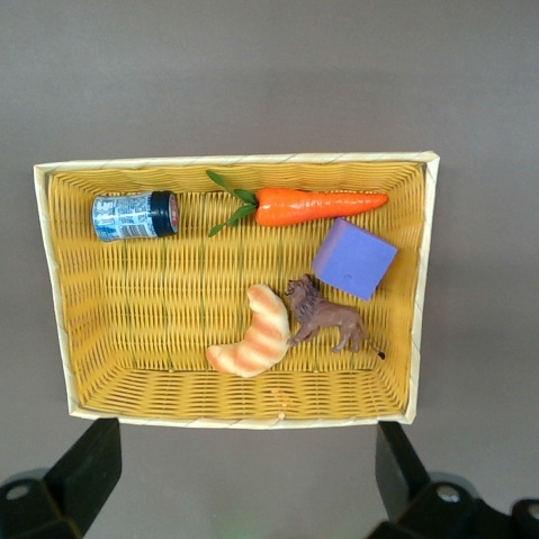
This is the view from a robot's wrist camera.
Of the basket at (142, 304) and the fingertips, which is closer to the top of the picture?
The basket at (142, 304).
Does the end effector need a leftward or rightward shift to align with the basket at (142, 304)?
Left.
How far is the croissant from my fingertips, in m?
0.33 m.
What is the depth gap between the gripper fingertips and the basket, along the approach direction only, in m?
0.35 m.
